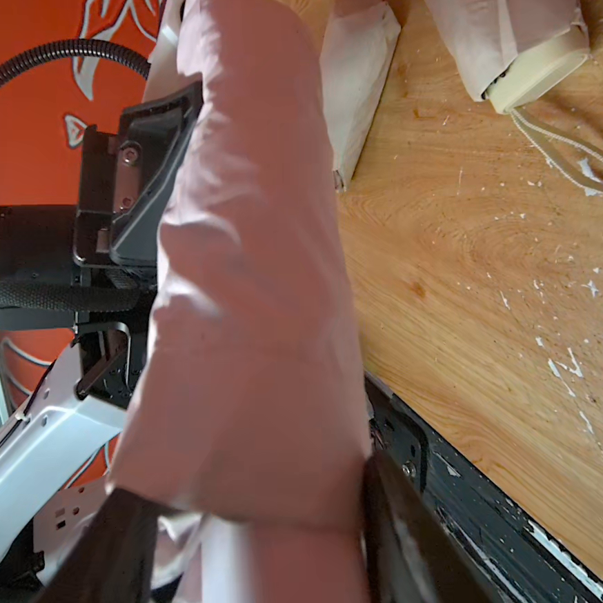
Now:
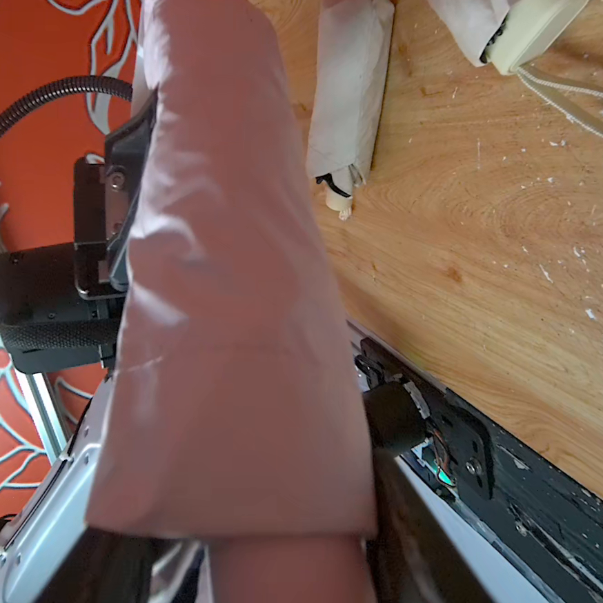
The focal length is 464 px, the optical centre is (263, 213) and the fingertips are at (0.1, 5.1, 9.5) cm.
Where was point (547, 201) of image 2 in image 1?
[516, 234]
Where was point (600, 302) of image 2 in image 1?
[550, 332]
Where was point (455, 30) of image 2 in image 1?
[462, 64]
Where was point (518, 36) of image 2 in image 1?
[519, 81]
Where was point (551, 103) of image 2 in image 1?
[536, 146]
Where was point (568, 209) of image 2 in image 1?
[534, 244]
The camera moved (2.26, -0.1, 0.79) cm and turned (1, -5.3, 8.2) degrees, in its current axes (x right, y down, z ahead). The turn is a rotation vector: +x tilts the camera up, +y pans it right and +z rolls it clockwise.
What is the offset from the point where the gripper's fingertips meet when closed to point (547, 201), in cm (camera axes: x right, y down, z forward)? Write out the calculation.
Match in image 1: (516, 234)
Lens distortion: small
With the camera's turn undone = (516, 234) rotated by (-1, 5.3, -8.2) degrees = (576, 202)
Shift in x = 576 - 547 = 29 px
Pixels from centre = 576 - 263 = 313 px
Depth = (focal length × move right - pixels from centre × move ahead) / shift = (464 × 2.26 - 313 × 0.79) / 29 = (1048.64 - 247.27) / 29 = 801.37 / 29 = 27.6 cm
Right of the camera = (x - centre x) × depth / focal length = (547 - 263) × 27.6 / 464 = 16.9 cm
Down from the camera = (y - centre y) × depth / focal length = (201 - 213) × 27.6 / 464 = -0.7 cm
From the fingertips = (right, down, depth) - fingertips = (16.9, -0.7, 27.6) - (0.1, 5.1, 9.5) = (16.8, -5.8, 18.1) cm
Between the fingers? no
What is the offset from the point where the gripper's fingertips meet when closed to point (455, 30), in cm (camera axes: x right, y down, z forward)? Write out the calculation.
Match in image 1: (462, 64)
Lens distortion: small
With the camera's turn undone = (462, 64) rotated by (-1, 5.3, -8.2) degrees = (489, 36)
Shift in x = 489 - 455 = 34 px
Pixels from centre = 489 - 263 = 226 px
Depth = (focal length × move right - pixels from centre × move ahead) / shift = (464 × 2.26 - 226 × 0.79) / 34 = (1048.64 - 178.54) / 34 = 870.1 / 34 = 25.6 cm
Right of the camera ≈ 10.6 cm
Down from the camera ≈ -9.4 cm
From the fingertips = (right, down, depth) - fingertips = (10.6, -9.4, 25.6) - (0.1, 5.1, 9.5) = (10.5, -14.5, 16.1) cm
Between the fingers? no
